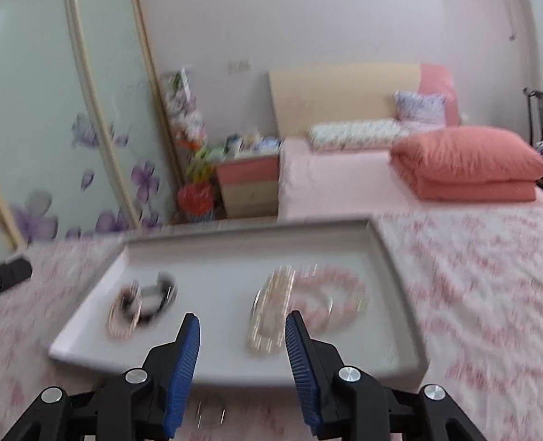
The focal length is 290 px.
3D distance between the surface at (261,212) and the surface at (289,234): 1.8 meters.
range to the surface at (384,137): 1.7 meters.
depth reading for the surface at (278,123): 2.1 meters.
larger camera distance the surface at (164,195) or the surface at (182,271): The surface at (164,195).
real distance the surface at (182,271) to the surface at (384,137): 1.7 meters.
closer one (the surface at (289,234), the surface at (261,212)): The surface at (289,234).
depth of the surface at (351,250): 0.3 meters.
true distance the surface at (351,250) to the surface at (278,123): 2.0 meters.
